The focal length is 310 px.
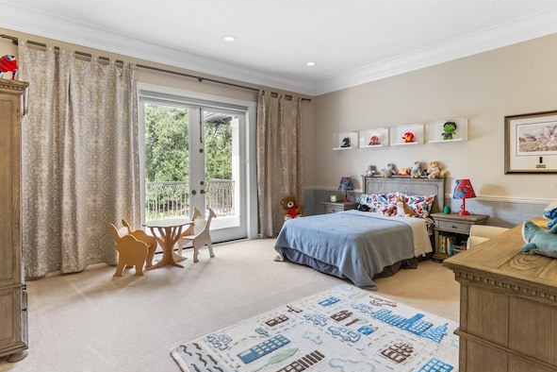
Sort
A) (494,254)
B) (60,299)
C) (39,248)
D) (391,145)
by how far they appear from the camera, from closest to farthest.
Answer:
(494,254) < (60,299) < (39,248) < (391,145)

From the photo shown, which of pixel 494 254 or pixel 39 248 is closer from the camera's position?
pixel 494 254

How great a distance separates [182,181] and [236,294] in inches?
90.4

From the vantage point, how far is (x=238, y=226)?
18.0 ft

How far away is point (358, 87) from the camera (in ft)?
17.6

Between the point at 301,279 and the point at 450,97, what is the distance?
124 inches

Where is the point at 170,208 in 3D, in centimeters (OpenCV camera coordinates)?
(-159, 33, 467)

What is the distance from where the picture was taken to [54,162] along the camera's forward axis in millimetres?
3627

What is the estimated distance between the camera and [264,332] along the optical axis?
91.0 inches

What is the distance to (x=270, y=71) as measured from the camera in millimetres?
5324

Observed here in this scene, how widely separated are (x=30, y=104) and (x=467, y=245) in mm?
4996

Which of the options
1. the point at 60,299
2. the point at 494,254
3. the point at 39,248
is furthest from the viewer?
the point at 39,248

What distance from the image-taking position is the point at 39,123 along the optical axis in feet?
11.5

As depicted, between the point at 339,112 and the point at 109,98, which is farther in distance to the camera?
the point at 339,112

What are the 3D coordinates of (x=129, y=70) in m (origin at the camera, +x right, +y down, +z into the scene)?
(-1.92, -1.49, 4.11)

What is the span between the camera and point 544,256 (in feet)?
3.85

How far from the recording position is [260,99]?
17.7ft

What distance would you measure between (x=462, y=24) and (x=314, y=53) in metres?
1.86

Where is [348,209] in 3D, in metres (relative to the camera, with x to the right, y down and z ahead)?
(1.19, 0.39, 5.29)

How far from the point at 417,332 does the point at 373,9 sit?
3079 millimetres

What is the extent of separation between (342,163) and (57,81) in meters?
4.29

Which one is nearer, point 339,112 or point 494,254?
point 494,254

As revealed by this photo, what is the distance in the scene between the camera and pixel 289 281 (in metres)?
3.40
